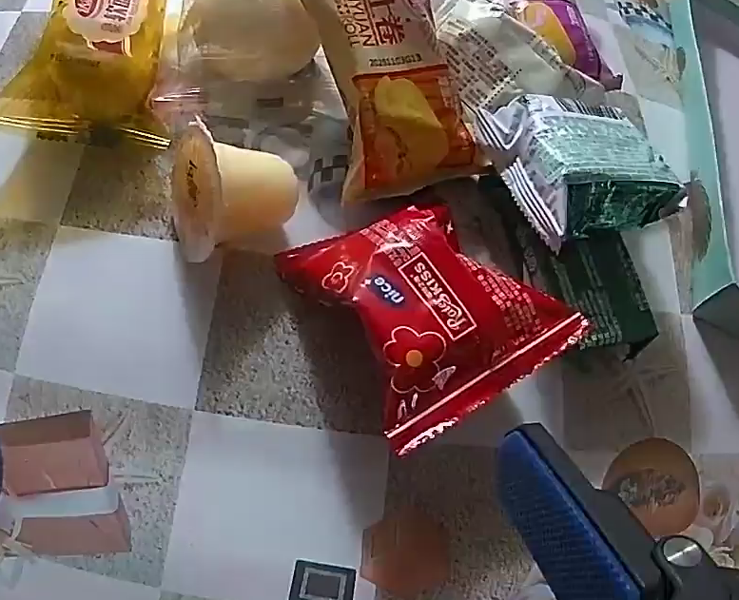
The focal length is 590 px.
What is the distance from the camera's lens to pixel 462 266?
0.581ft

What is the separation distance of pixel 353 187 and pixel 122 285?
0.092 metres

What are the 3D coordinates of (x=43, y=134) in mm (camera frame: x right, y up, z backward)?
(-122, 63, -191)

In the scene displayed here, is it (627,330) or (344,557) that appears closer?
(344,557)

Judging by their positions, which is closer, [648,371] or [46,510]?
[46,510]

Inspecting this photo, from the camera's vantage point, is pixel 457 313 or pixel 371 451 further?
pixel 371 451

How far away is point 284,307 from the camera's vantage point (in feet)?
0.673

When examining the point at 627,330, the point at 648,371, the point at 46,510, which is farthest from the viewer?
the point at 648,371

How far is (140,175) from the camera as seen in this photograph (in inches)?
8.43

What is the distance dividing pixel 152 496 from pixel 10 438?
0.177 ft

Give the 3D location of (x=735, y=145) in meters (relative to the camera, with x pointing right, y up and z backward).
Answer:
(0.220, 0.083, -0.285)

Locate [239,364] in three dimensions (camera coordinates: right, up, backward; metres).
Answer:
(-0.044, -0.022, -0.194)

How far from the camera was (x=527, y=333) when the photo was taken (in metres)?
0.177

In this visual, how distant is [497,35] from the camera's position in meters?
0.229

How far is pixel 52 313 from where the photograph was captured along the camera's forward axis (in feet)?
0.614

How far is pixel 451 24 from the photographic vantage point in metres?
0.237

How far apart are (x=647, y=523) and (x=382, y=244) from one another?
151 mm

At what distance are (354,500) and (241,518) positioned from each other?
0.121ft

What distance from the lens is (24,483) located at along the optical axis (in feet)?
0.533

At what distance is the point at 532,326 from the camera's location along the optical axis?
178mm

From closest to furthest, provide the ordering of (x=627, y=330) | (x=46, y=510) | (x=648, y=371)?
(x=46, y=510)
(x=627, y=330)
(x=648, y=371)

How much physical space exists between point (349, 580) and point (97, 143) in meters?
0.193

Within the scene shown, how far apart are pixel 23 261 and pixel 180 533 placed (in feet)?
0.383
